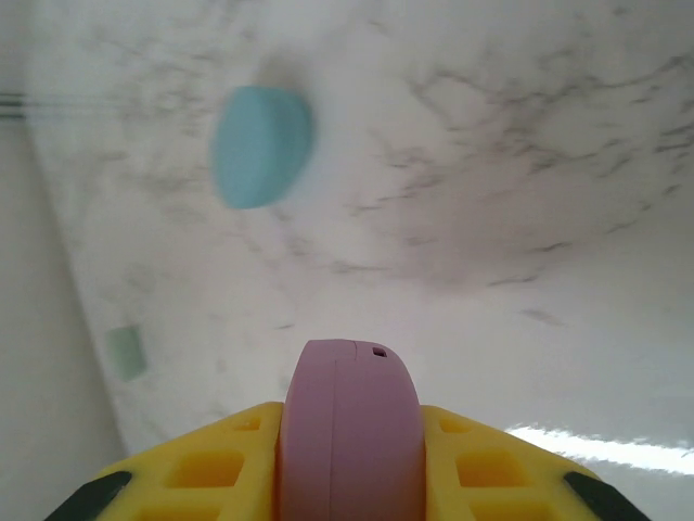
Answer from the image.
(1) Is it the point at (x=368, y=155) or the point at (x=234, y=292) that's closer to the camera? Reply in plain English.
Solution: The point at (x=368, y=155) sits closer.
(2) What's the range from the camera to the point at (x=365, y=394)? Reply in plain English.
Solution: Depth: 0.073 metres.
(3) So how far away from us is the point at (x=162, y=232) in this picture? Reply in plain English.
Solution: Around 0.339 metres.
(4) How far away does the point at (x=537, y=417) sit from the point where this was shot? Reply in plain English.
Solution: Approximately 0.135 metres.
(5) In this picture, how far from the camera is the point at (x=210, y=303)? Reply in plain English.
Solution: It's about 0.301 metres away.
(6) The point at (x=187, y=192): more than 0.1 metres from the lens or not? Answer yes or no.
Solution: Yes.
(7) how far is it the point at (x=210, y=303) to the point at (x=234, y=292)
Reply in plain English.
Solution: About 0.041 metres.
